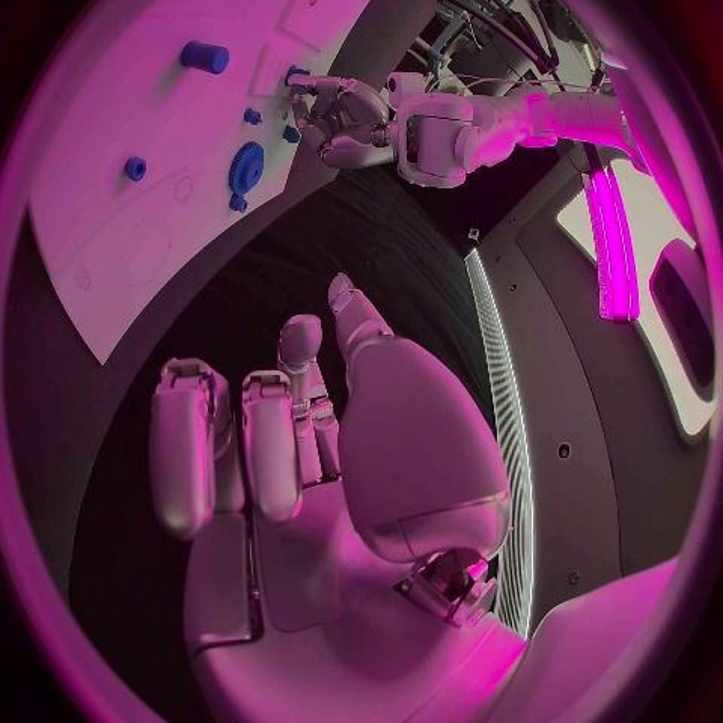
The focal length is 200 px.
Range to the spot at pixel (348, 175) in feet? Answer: about 5.2 ft
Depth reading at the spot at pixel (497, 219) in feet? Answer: about 7.4 ft
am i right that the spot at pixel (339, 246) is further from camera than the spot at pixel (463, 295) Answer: nope
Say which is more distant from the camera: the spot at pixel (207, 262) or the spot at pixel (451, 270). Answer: the spot at pixel (451, 270)
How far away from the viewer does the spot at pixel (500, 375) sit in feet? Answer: about 4.9 ft
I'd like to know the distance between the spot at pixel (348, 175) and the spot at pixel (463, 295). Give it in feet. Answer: about 5.1 ft
